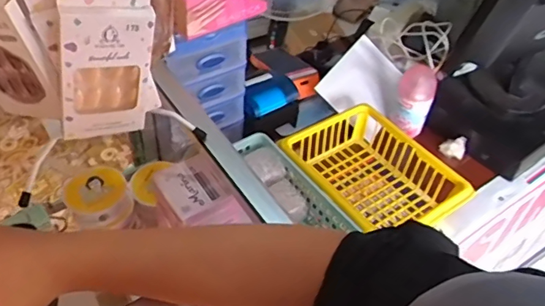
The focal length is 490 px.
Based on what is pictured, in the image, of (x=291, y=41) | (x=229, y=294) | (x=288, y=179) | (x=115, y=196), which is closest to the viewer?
(x=229, y=294)

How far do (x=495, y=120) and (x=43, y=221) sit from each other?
30.22 inches

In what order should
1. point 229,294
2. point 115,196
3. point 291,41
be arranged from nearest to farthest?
point 229,294
point 115,196
point 291,41

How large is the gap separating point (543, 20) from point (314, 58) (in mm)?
415

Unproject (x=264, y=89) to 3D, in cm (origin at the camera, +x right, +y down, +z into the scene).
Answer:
(-1.4, -11.3, 86.9)

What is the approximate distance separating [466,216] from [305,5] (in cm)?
173.7

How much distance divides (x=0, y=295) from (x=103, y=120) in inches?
6.09

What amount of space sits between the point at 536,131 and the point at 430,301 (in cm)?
67.7

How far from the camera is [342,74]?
35.93 inches

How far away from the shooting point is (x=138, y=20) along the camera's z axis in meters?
0.373

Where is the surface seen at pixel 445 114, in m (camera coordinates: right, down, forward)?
(0.315, -0.071, 0.891)

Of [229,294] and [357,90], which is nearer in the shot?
[229,294]

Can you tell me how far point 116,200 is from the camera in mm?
667

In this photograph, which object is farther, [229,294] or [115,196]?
[115,196]

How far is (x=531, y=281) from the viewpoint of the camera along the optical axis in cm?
31.0

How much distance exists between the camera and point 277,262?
40.1 cm

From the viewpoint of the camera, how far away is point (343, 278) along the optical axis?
0.401 meters

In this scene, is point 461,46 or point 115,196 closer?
point 115,196

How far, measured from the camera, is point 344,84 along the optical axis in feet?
2.998

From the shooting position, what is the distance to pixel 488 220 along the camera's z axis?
2.712 feet

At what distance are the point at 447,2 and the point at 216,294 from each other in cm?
88.6

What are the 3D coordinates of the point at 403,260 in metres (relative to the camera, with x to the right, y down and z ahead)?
(0.105, 0.086, 0.392)

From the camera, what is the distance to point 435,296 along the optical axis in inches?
13.04
